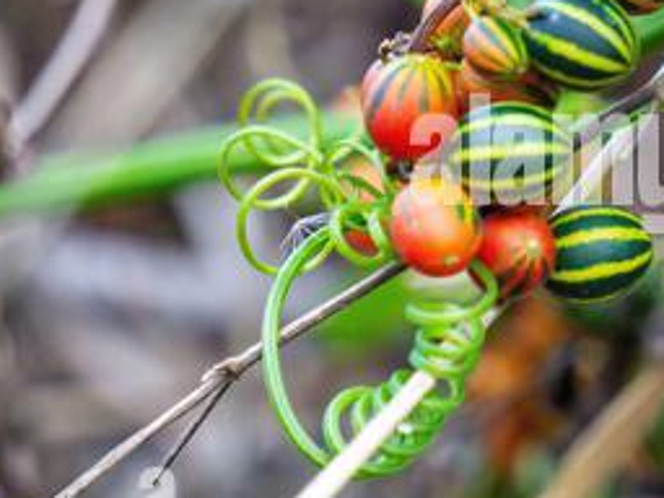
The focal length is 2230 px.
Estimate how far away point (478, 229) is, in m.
0.316
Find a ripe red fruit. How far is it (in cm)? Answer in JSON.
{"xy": [411, 105], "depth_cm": 31.4}
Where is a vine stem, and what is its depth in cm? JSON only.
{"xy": [190, 400], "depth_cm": 31.1}
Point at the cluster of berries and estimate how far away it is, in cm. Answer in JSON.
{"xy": [509, 99], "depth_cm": 32.4}
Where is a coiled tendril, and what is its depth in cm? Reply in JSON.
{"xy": [343, 221], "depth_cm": 32.6}
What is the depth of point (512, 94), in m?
0.324
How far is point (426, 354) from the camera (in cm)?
32.4
